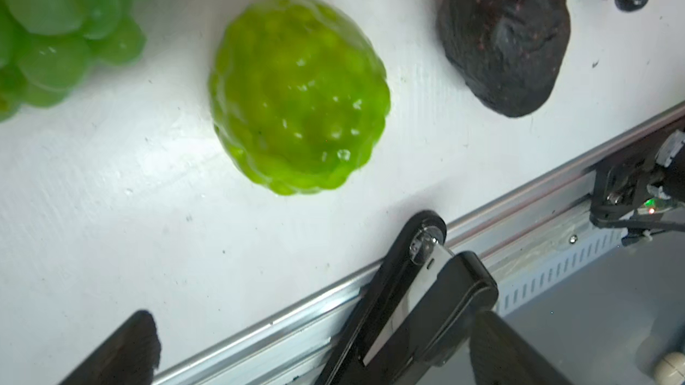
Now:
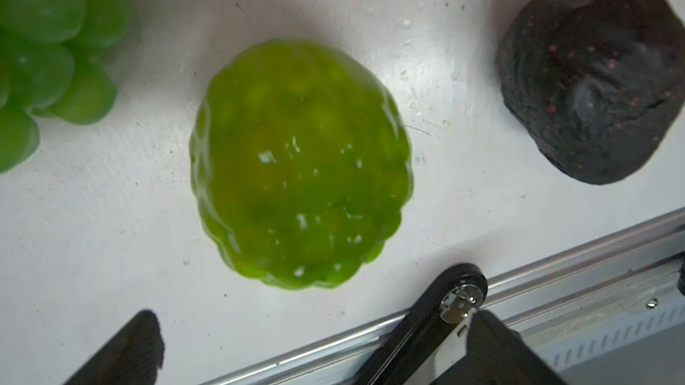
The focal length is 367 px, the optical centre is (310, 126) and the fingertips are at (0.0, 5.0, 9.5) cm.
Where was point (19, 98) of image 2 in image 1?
[87, 24]
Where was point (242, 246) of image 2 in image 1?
[269, 148]
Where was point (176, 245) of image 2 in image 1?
[182, 200]
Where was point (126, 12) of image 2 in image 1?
out of view
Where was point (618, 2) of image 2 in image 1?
out of view
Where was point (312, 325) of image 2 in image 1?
[301, 280]
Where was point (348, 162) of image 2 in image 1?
[347, 69]
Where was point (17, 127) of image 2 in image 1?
[86, 49]
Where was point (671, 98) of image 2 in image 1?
[559, 33]
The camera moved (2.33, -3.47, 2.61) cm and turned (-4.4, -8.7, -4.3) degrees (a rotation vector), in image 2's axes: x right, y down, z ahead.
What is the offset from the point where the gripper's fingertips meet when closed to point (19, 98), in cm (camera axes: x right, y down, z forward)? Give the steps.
Match in image 1: (87, 24)
Lens distortion: small
Corrected for the turn = (87, 24) rotated by (4.4, 8.7, 4.3) degrees = (162, -12)
Shift in x = 162 - 19 = 143 px
Pixels from centre = 162 - 310 = -148 px
Depth = (focal length · move right - pixels from centre · move ahead) / shift = (367 · 2.33 - (-148) · 2.61) / 143 = (855.11 - (-386.28)) / 143 = 1241.39 / 143 = 8.7 cm
Right of the camera = (x - centre x) · depth / focal length = (19 - 310) · 8.7 / 367 = -6.9 cm
Down from the camera = (y - centre y) · depth / focal length = (98 - 126) · 8.7 / 367 = -0.7 cm
Offset = (right, down, depth) - fingertips = (-6.9, -0.7, 8.7) - (0.0, 5.0, 9.5) = (-6.9, -5.7, -0.8) cm
Would the fingertips close on that exact spot? no
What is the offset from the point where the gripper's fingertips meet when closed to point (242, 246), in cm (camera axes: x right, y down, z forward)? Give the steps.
Match in image 1: (269, 148)
Lens distortion: small
Corrected for the turn = (269, 148) rotated by (4.4, 8.7, 4.3) degrees = (324, 119)
Shift in y = 119 - 246 = -127 px
Pixels from centre = 119 - 126 = -7 px
Depth = (focal length · move down - pixels from centre · move ahead) / shift = (367 · (-3.47) - (-7) · 2.61) / (-127) = (-1273.49 - (-18.27)) / (-127) = -1255.22 / (-127) = 9.9 cm
Right of the camera ≈ -1.8 cm
Down from the camera ≈ 3.0 cm
Offset = (right, down, depth) - fingertips = (-1.8, 3.0, 9.9) - (0.0, 5.0, 9.5) = (-1.8, -2.0, 0.4) cm
Would the fingertips close on that exact spot? maybe
